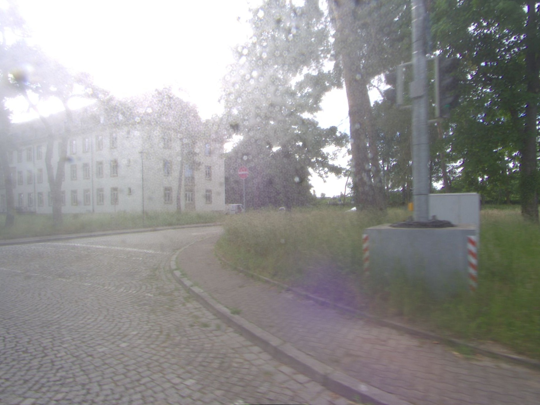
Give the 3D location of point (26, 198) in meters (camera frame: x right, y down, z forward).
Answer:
(-39.72, -0.66, 54.37)

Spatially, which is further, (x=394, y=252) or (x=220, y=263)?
(x=220, y=263)

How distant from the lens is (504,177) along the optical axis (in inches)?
628

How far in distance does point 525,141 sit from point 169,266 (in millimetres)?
15191

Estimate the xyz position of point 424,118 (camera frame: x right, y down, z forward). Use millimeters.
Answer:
(2293, -1206, 4940)

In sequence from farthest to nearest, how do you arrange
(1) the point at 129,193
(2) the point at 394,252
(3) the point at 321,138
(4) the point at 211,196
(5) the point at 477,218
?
(4) the point at 211,196 > (1) the point at 129,193 > (3) the point at 321,138 > (5) the point at 477,218 > (2) the point at 394,252

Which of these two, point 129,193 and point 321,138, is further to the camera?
point 129,193

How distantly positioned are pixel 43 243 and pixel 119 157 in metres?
30.5

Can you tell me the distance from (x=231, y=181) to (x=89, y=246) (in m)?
65.8

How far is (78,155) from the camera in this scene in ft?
155

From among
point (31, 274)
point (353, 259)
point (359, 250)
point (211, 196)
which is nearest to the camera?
point (353, 259)

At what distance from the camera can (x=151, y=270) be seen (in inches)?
348

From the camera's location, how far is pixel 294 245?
7080mm

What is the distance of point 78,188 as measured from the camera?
47342mm

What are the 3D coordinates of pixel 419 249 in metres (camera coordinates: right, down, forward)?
(1.99, 0.61, 4.39)

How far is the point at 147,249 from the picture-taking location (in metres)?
12.8

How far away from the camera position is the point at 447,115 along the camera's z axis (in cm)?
477

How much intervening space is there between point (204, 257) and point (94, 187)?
41.9m

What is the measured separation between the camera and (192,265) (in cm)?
881

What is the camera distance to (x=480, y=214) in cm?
633

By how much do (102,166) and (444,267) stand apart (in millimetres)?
48128

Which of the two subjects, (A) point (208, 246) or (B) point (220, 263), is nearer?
(B) point (220, 263)

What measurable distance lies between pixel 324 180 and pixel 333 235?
50.8 feet
